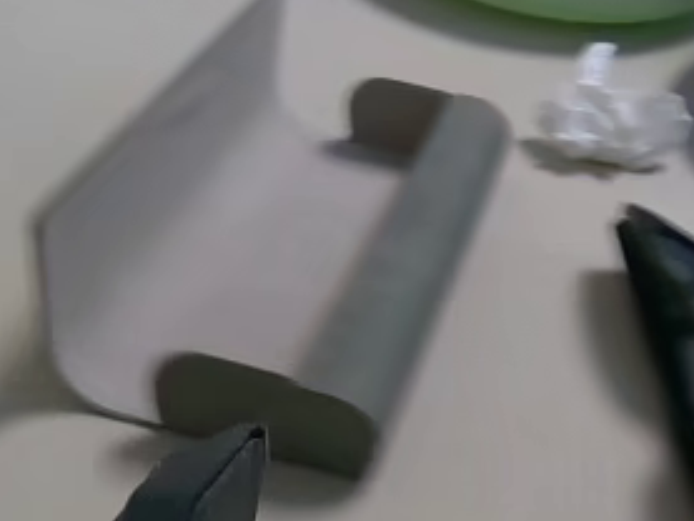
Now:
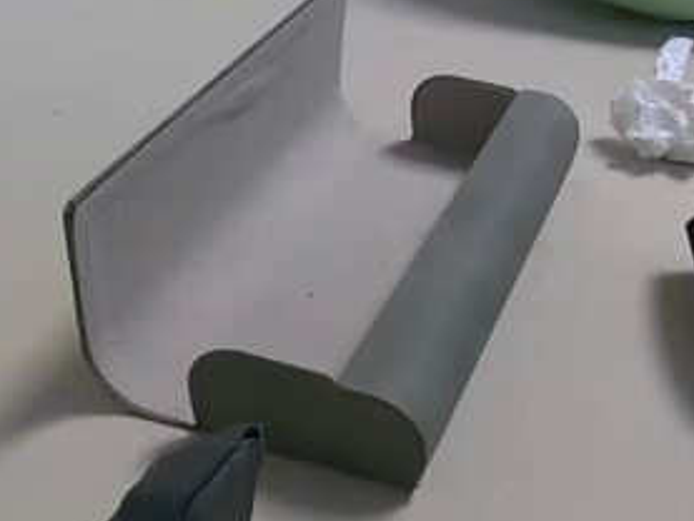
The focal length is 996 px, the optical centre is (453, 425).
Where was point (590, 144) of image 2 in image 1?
[518, 145]
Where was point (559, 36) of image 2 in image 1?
[485, 35]
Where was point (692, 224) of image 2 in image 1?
[622, 226]
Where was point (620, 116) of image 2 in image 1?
[547, 118]
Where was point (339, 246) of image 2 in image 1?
[283, 245]
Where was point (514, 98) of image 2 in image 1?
[450, 103]
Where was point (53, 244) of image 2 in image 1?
[6, 248]
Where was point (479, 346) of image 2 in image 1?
[424, 344]
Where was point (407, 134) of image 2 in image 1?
[344, 133]
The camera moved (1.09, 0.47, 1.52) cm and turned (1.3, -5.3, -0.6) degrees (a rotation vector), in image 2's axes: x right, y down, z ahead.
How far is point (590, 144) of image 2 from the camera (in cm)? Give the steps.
Same point in image 1: (518, 145)
Lens distortion: small
Corrected for the turn = (518, 145) rotated by (-1.3, 5.3, 0.6) degrees = (614, 168)
Shift in x = 614 - 590 = 24 px
Pixels from centre = 614 - 453 = 161 px
Depth = (focal length * move right - pixels from centre * move ahead) / shift = (996 * 1.09 - 161 * 1.52) / 24 = (1085.64 - 244.72) / 24 = 840.92 / 24 = 35.0 cm
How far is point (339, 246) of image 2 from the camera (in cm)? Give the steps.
Same point in image 1: (283, 245)
Lens distortion: small
Corrected for the turn = (283, 245) rotated by (-1.3, 5.3, 0.6) degrees = (379, 269)
Shift in x = 379 - 339 = 40 px
Pixels from centre = 379 - 453 = -74 px
Depth = (focal length * move right - pixels from centre * move ahead) / shift = (996 * 1.09 - (-74) * 1.52) / 40 = (1085.64 - (-112.48)) / 40 = 1198.12 / 40 = 30.0 cm
